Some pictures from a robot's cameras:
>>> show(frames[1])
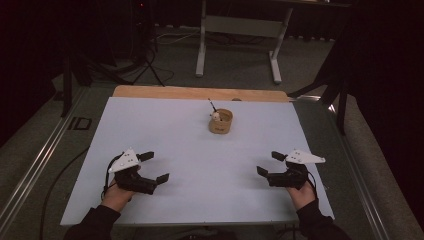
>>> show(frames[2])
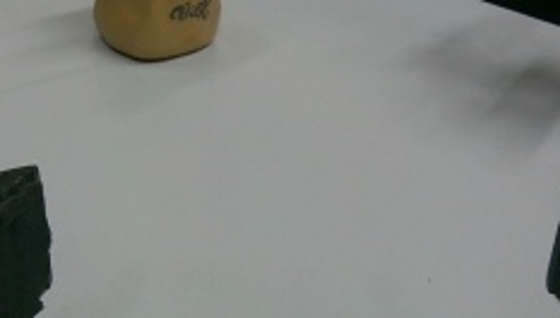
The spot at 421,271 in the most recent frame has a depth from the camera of 22.6 centimetres.
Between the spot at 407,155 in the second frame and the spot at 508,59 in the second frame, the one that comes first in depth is the spot at 407,155 in the second frame.
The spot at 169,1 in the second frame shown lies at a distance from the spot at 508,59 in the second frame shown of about 28.8 centimetres.
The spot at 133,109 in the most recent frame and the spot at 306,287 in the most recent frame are 14.3 centimetres apart.
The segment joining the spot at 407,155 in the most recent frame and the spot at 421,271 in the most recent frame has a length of 8.9 centimetres.
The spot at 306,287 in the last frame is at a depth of 20.6 centimetres.
